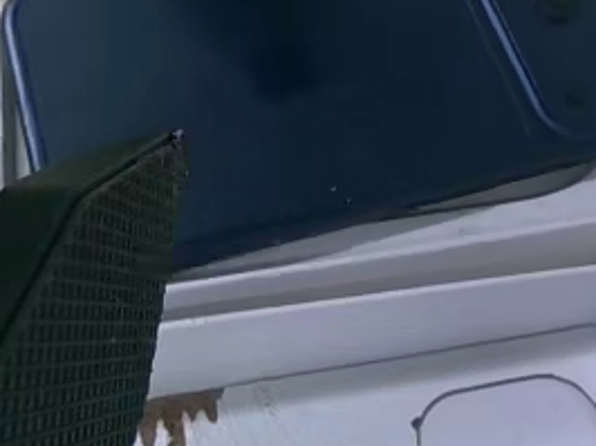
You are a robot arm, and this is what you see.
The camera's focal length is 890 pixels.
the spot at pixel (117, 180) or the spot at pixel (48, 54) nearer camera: the spot at pixel (117, 180)
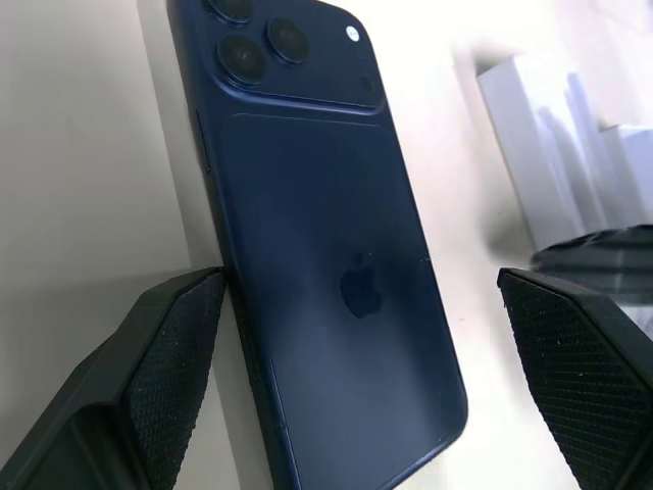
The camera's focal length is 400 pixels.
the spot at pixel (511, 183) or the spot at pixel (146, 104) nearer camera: the spot at pixel (146, 104)
